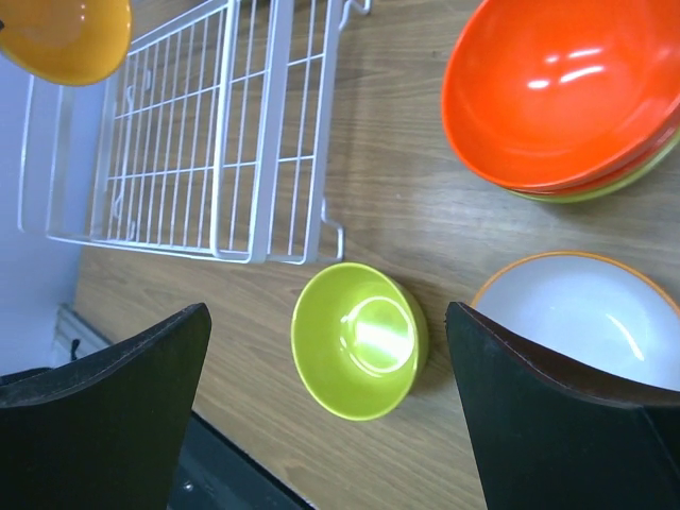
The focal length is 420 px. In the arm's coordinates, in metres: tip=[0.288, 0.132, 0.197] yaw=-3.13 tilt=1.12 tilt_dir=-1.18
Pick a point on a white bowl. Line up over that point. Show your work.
White bowl: at (577, 303)
Going straight down, the gripper lands at: (494, 307)
Gap right in the image ~ 0.054 m
Gap up in the image ~ 0.002 m
Image right, in the arm's axes = (cos(yaw), sin(yaw)) = (cos(-3.13), sin(-3.13)) = (-1.000, -0.012)
Image up, in the arm's axes = (-sin(yaw), cos(yaw)) = (0.012, -1.000)
Move = gap right * image right + gap up * image up = 0.054 * (-1.000, -0.012) + 0.002 * (0.012, -1.000) = (-0.054, -0.003) m
Goal = tip + move = (0.288, 0.132) + (-0.054, -0.003) = (0.234, 0.129) m
Distance to move = sqrt((-0.054)**2 + (-0.003)**2) = 0.054 m
Lined up before the move (within 0.02 m)? 0.054 >= 0.02, so no
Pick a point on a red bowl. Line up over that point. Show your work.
Red bowl: at (560, 90)
Going straight down, the gripper lands at: (494, 307)
Gap right in the image ~ 0.064 m
Gap up in the image ~ 0.105 m
Image right, in the arm's axes = (cos(yaw), sin(yaw)) = (cos(-3.13), sin(-3.13)) = (-1.000, -0.012)
Image up, in the arm's axes = (-sin(yaw), cos(yaw)) = (0.012, -1.000)
Move = gap right * image right + gap up * image up = 0.064 * (-1.000, -0.012) + 0.105 * (0.012, -1.000) = (-0.063, -0.106) m
Goal = tip + move = (0.288, 0.132) + (-0.063, -0.106) = (0.225, 0.026) m
Distance to move = sqrt((-0.063)**2 + (-0.106)**2) = 0.123 m
Lined up before the move (within 0.02 m)? 0.123 >= 0.02, so no
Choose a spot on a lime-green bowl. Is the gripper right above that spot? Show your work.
Lime-green bowl: at (359, 326)
Going straight down, the gripper lands at: (494, 307)
Gap right in the image ~ -0.111 m
Gap up in the image ~ -0.015 m
Image right, in the arm's axes = (cos(yaw), sin(yaw)) = (cos(-3.13), sin(-3.13)) = (-1.000, -0.012)
Image up, in the arm's axes = (-sin(yaw), cos(yaw)) = (0.012, -1.000)
Move = gap right * image right + gap up * image up = -0.111 * (-1.000, -0.012) + (-0.015) * (0.012, -1.000) = (0.111, 0.016) m
Goal = tip + move = (0.288, 0.132) + (0.111, 0.016) = (0.399, 0.148) m
Distance to move = sqrt(0.111**2 + 0.016**2) = 0.112 m
Lined up (within 0.02 m)? 0.112 >= 0.02, so no
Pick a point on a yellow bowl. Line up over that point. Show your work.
Yellow bowl: at (67, 41)
Going straight down, the gripper lands at: (494, 307)
Gap right in the image ~ -0.235 m
Gap up in the image ~ 0.198 m
Image right, in the arm's axes = (cos(yaw), sin(yaw)) = (cos(-3.13), sin(-3.13)) = (-1.000, -0.012)
Image up, in the arm's axes = (-sin(yaw), cos(yaw)) = (0.012, -1.000)
Move = gap right * image right + gap up * image up = -0.235 * (-1.000, -0.012) + 0.198 * (0.012, -1.000) = (0.237, -0.195) m
Goal = tip + move = (0.288, 0.132) + (0.237, -0.195) = (0.525, -0.063) m
Distance to move = sqrt(0.237**2 + (-0.195)**2) = 0.307 m
Lined up before the move (within 0.02 m)? 0.307 >= 0.02, so no
